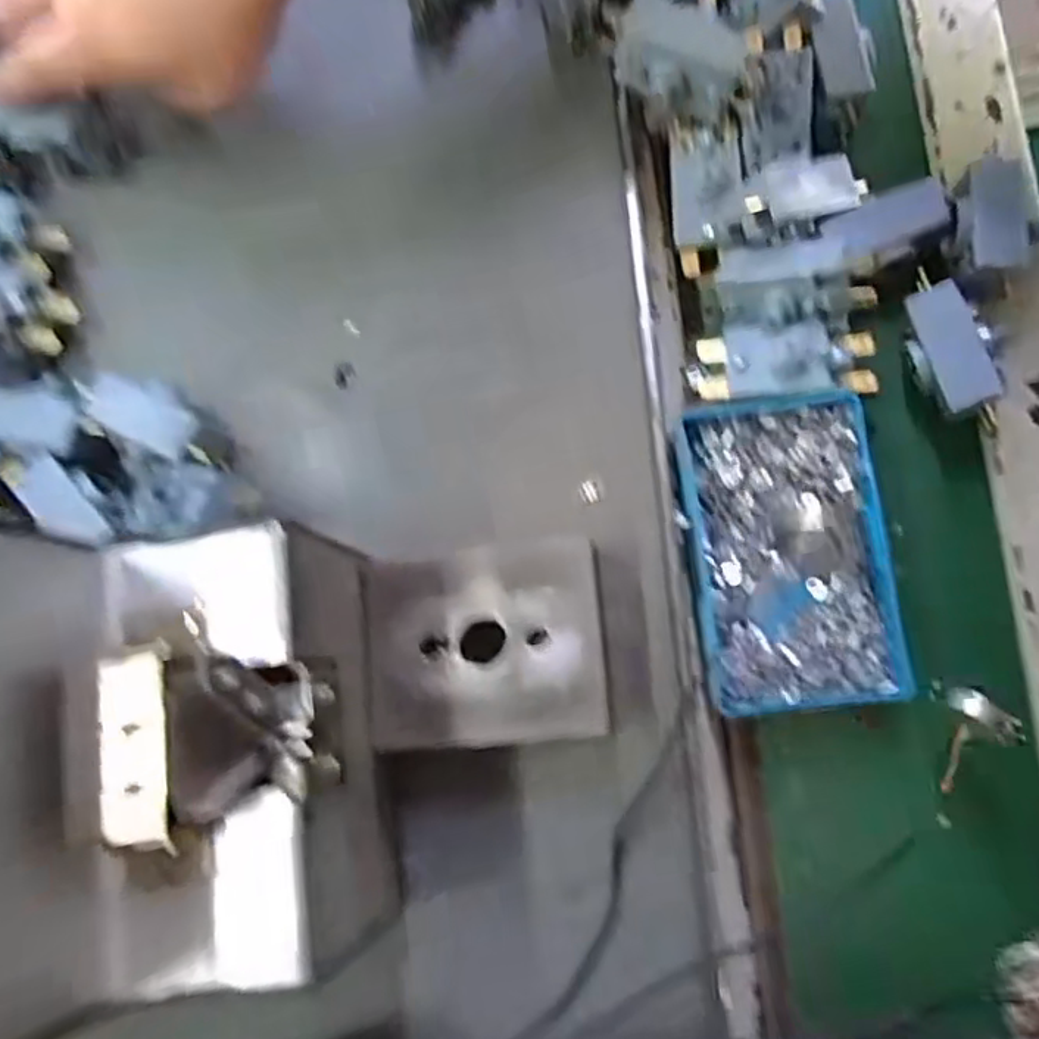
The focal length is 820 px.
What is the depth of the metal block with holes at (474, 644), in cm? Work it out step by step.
Endpoints: (368, 647), (605, 647)
Real span: about 8.5 cm
Span in the image = 605 - 368 = 237 px
Distance from the camera = focal length * real span / span in the image = 820 * 8.5 / 237 = 29.4 cm
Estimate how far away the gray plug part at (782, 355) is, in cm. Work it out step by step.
Endpoints: (688, 364), (874, 358)
Real span: about 7.1 cm
Span in the image = sqrt((874 - 688)^2 + (364 - 358)^2) = 186 px
Distance from the camera = focal length * real span / span in the image = 820 * 7.1 / 186 = 31.3 cm
